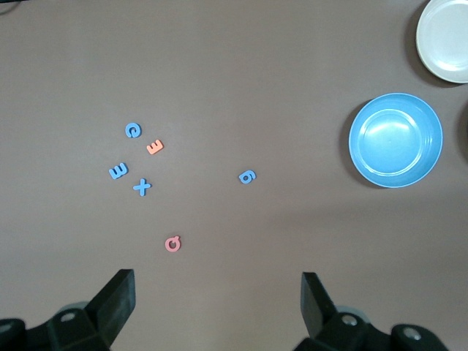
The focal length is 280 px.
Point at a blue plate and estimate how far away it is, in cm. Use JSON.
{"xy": [395, 134], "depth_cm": 60.6}
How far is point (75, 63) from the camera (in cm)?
60.5
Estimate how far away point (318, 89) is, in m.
0.60
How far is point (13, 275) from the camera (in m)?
0.64
